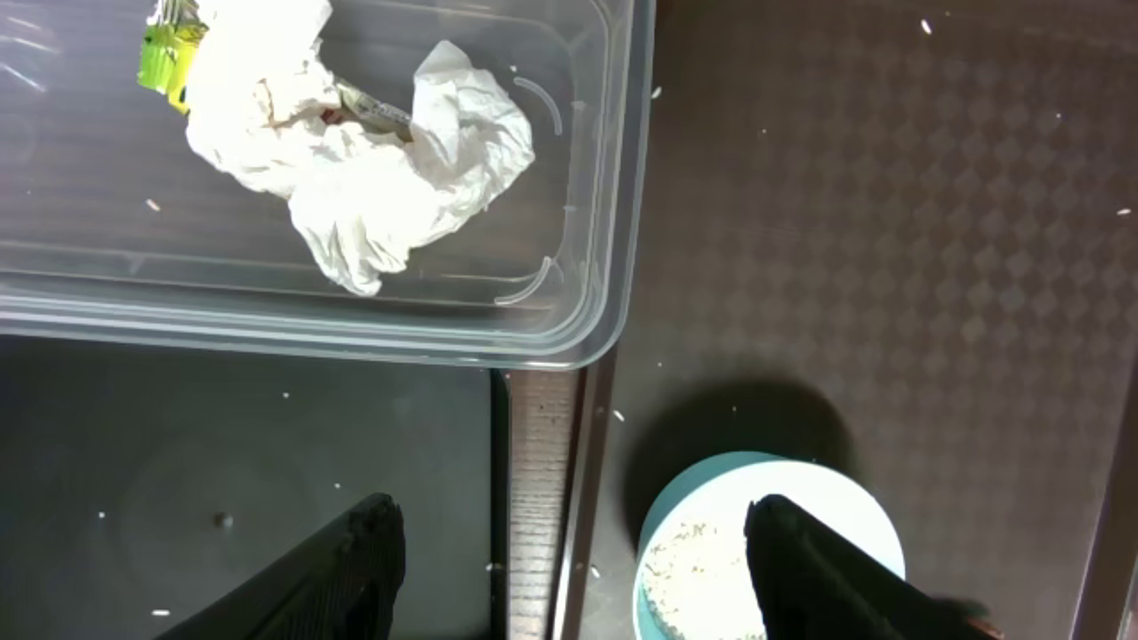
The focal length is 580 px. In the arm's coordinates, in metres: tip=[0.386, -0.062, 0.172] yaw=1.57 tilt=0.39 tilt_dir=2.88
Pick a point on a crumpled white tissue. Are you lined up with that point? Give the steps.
Crumpled white tissue: pixel (356, 144)
Going straight down, the gripper lands at: (532, 361)
Gap right in the image ≈ -0.063 m
Gap up in the image ≈ 0.085 m
Image right, in the arm's axes = (cos(yaw), sin(yaw)) = (cos(1.57), sin(1.57)) = (0.001, 1.000)
Image up, in the arm's axes = (-sin(yaw), cos(yaw)) = (-1.000, 0.001)
Move = gap right × image right + gap up × image up = -0.063 × (0.001, 1.000) + 0.085 × (-1.000, 0.001) = (-0.085, -0.063) m
New position = tip + move = (0.386, -0.062) + (-0.085, -0.063) = (0.301, -0.125) m
Distance to move = √((-0.085)² + (-0.063)²) = 0.106 m
Lined up (within 0.02 m)? 0.106 ≥ 0.02, so no
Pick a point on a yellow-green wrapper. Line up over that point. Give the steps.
Yellow-green wrapper: pixel (169, 43)
Going straight down, the gripper lands at: (532, 361)
Gap right in the image ≈ -0.138 m
Gap up in the image ≈ 0.126 m
Image right, in the arm's axes = (cos(yaw), sin(yaw)) = (cos(1.57), sin(1.57)) = (0.001, 1.000)
Image up, in the arm's axes = (-sin(yaw), cos(yaw)) = (-1.000, 0.001)
Move = gap right × image right + gap up × image up = -0.138 × (0.001, 1.000) + 0.126 × (-1.000, 0.001) = (-0.126, -0.138) m
New position = tip + move = (0.386, -0.062) + (-0.126, -0.138) = (0.260, -0.200) m
Distance to move = √((-0.126)² + (-0.138)²) = 0.187 m
Lined up before moving (within 0.02 m)? 0.187 ≥ 0.02, so no
